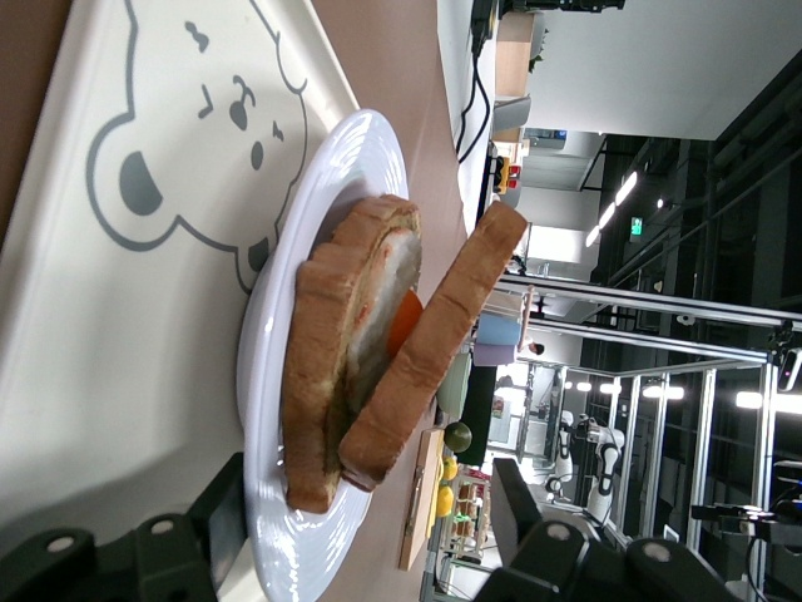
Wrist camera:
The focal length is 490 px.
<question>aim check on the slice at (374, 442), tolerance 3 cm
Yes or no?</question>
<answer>yes</answer>
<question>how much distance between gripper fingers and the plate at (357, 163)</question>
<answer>12.7 cm</answer>
